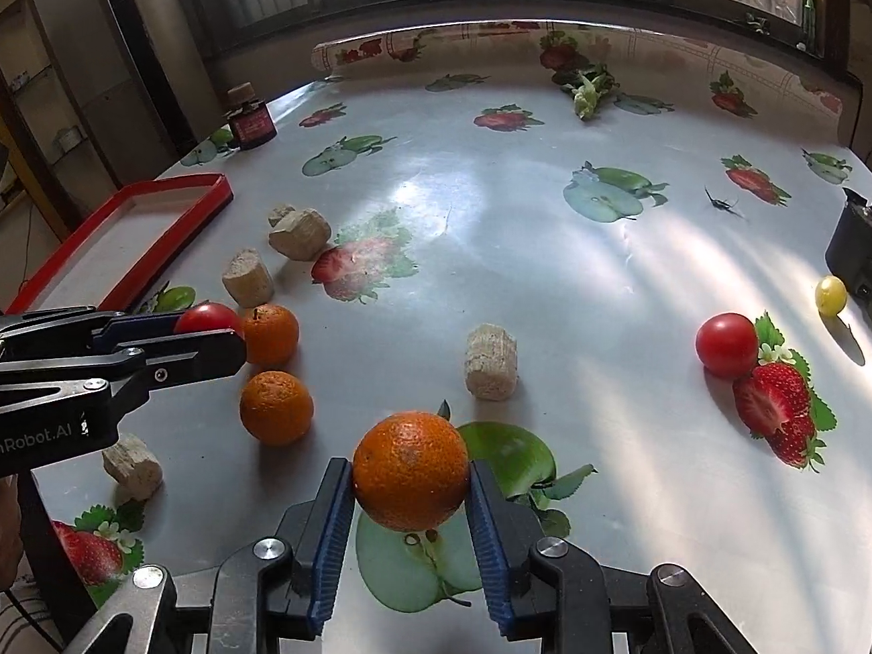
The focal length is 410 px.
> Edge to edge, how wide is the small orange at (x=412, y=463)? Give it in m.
0.033
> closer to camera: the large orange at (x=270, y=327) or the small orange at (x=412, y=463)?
small orange
